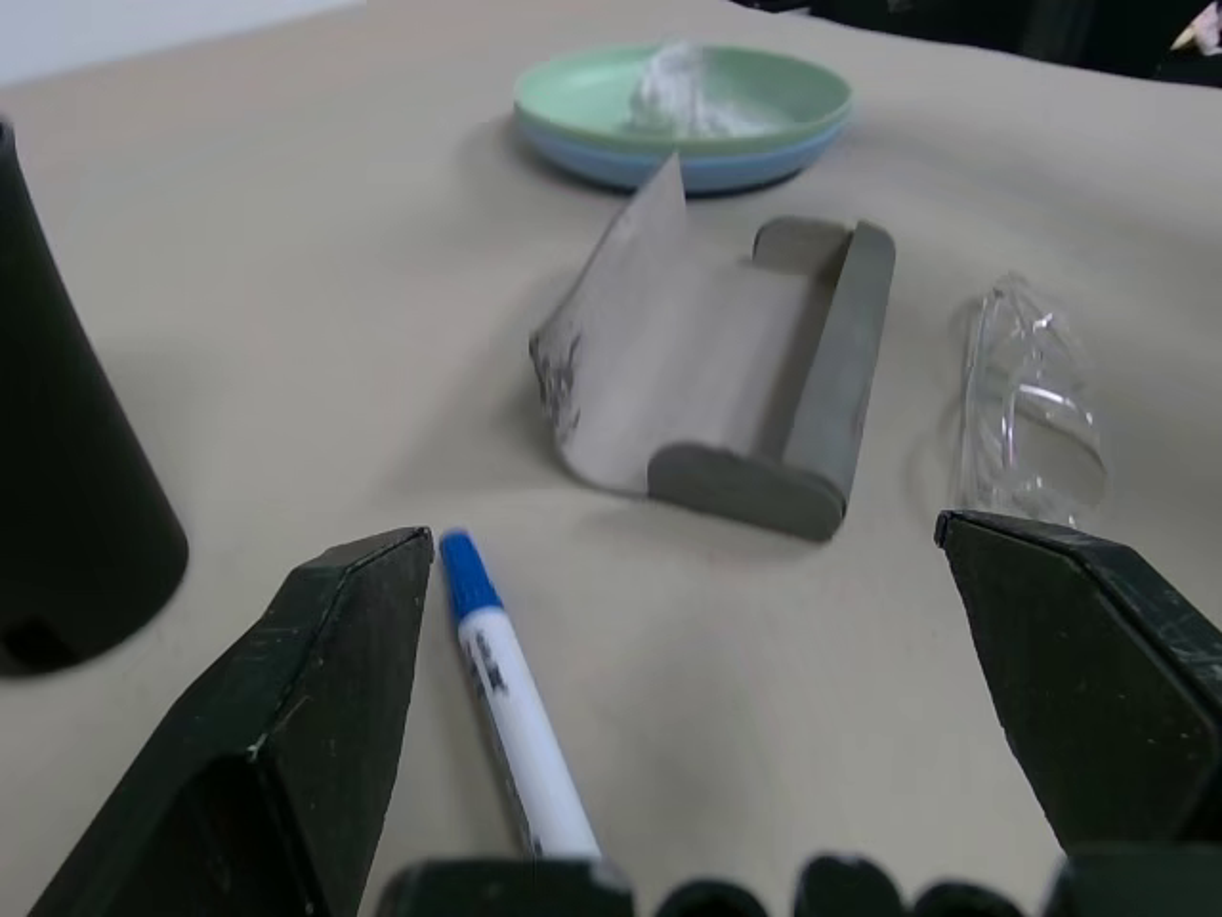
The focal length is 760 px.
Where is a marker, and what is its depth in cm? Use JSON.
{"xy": [541, 788], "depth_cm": 12.8}
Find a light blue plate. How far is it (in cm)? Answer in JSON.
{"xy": [608, 167], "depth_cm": 32.4}
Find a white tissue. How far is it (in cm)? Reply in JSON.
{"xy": [669, 104], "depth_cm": 39.9}
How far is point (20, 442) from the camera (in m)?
0.13
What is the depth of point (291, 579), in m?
0.08
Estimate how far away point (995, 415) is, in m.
0.22
